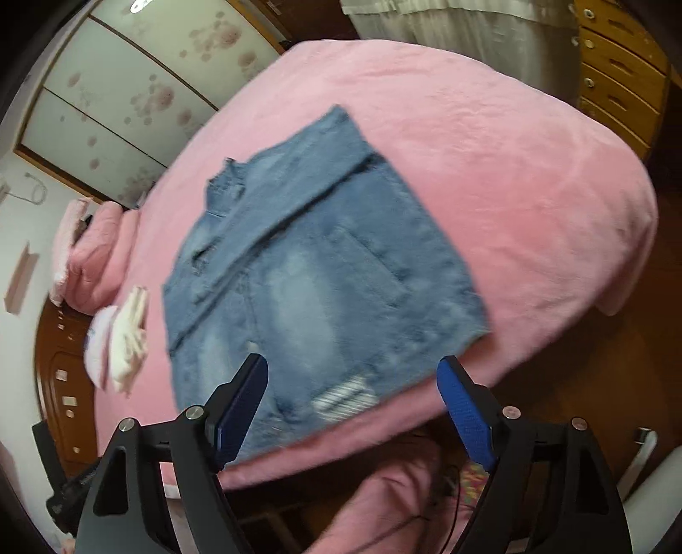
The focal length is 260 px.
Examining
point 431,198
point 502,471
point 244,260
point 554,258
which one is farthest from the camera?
point 244,260

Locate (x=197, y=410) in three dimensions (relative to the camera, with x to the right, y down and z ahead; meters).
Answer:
(-0.053, 0.045, 0.078)

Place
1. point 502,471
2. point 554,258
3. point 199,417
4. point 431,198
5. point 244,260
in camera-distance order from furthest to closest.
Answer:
point 244,260 → point 431,198 → point 554,258 → point 199,417 → point 502,471

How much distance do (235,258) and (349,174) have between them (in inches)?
10.74

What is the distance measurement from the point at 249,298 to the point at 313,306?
14.3 centimetres

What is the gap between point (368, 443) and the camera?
0.926 ft

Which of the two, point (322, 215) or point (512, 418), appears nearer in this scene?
point (512, 418)

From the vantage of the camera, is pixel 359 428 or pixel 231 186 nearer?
pixel 359 428

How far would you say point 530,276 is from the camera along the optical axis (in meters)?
0.241

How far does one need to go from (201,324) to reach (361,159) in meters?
0.457

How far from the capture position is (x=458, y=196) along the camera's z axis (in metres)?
0.312

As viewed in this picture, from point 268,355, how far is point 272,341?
2.1 centimetres

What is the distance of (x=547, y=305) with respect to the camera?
0.735ft

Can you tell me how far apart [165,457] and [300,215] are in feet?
1.386

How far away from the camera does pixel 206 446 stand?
66 mm

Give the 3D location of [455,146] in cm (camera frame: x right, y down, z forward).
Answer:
(17.5, -21.8, 33.3)

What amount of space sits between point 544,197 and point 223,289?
0.565 m

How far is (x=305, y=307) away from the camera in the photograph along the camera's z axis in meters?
0.364

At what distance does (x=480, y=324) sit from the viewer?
9.22 inches

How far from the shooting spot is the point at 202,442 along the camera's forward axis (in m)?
0.066

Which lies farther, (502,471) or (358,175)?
(358,175)

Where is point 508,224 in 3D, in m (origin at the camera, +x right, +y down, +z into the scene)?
(0.204, -0.078, 0.267)

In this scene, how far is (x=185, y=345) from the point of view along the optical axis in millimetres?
517
